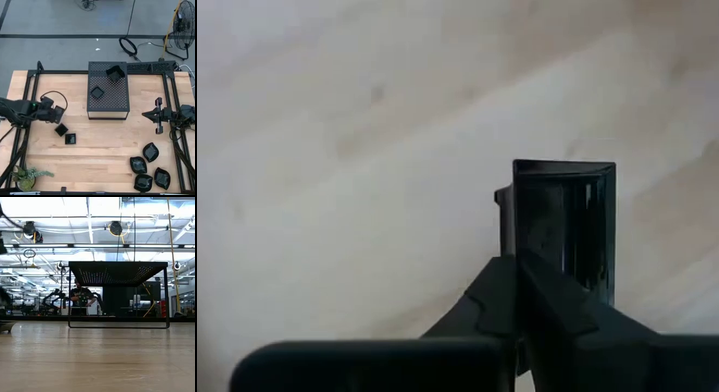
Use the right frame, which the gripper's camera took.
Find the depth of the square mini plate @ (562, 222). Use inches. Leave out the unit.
4.7
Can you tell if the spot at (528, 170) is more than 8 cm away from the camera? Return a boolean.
true
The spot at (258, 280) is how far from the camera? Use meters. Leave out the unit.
0.185
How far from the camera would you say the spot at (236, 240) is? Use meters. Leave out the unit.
0.190
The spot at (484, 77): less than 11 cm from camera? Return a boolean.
false
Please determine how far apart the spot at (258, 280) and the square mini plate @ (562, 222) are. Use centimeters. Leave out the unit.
15.7
